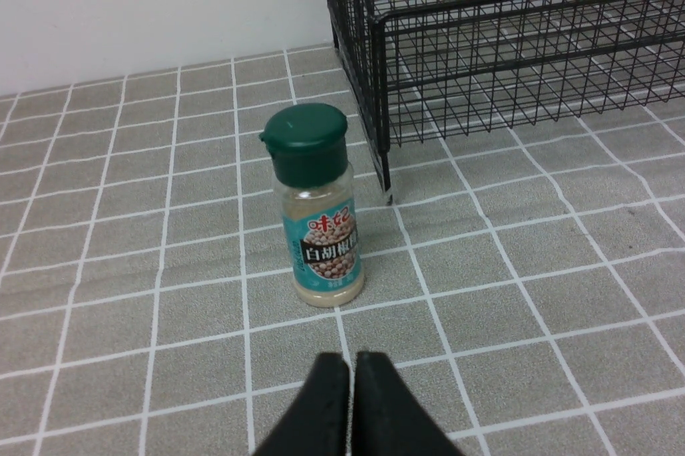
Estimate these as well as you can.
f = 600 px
I'm about to grab the jar. How wide is it?
34 mm
Can you tell how far the jar is from the camera?
272 mm
